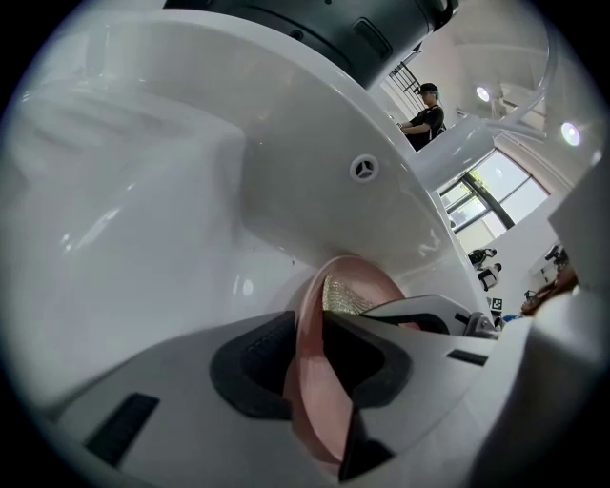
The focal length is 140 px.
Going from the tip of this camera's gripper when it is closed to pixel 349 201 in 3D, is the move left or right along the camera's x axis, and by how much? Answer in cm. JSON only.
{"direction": "right", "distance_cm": 3.5}

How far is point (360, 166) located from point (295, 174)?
0.057m

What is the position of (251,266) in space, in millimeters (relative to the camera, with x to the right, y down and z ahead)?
(-51, 24, 128)

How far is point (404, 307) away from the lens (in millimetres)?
121

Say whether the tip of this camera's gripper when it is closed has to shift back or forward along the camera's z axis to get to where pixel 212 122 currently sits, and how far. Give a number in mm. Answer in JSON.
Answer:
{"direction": "back", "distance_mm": 45}

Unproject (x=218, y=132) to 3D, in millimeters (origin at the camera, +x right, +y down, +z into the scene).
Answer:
(-55, -68, 69)

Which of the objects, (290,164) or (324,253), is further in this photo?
(324,253)

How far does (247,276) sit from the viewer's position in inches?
4.81

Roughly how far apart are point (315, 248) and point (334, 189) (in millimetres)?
76

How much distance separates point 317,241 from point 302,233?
2.3 cm

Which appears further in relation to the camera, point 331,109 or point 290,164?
point 290,164

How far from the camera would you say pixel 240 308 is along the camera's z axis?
0.363ft

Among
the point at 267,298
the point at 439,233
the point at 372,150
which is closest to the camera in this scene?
the point at 372,150

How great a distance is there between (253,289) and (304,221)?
0.085 m

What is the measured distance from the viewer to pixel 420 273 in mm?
248

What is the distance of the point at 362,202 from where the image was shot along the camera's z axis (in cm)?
14.0

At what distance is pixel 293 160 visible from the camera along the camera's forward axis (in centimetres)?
10.6

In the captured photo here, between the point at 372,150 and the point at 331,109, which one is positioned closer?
the point at 331,109

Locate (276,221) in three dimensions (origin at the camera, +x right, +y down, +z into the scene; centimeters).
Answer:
(-3.0, -1.9, 14.4)

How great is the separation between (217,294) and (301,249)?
0.327ft

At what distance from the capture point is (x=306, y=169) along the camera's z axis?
4.44 inches

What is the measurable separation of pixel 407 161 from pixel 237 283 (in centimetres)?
19.3

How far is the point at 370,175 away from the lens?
0.393 feet

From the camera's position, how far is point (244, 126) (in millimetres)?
81

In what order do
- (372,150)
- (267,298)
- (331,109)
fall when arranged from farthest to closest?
(267,298) → (372,150) → (331,109)

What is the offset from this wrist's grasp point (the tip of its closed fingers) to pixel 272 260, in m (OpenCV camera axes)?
(-0.043, -0.033, 0.035)

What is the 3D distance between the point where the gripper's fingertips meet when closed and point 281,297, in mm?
43
